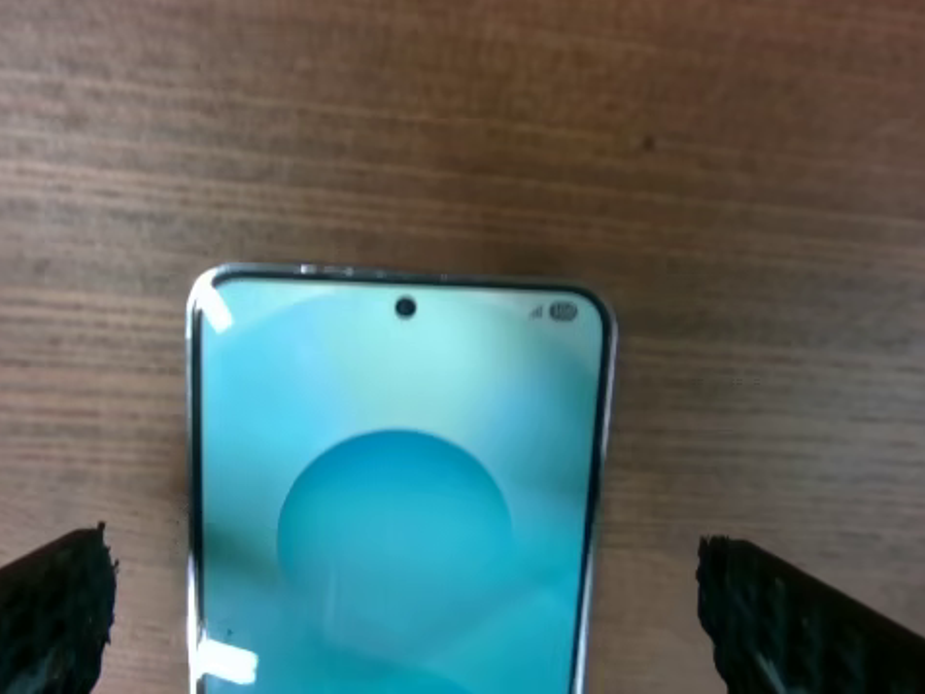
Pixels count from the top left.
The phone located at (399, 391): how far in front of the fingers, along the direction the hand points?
2.4 centimeters
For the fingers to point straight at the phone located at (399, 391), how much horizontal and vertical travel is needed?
0.3 centimeters to the left; 1.7 centimeters up
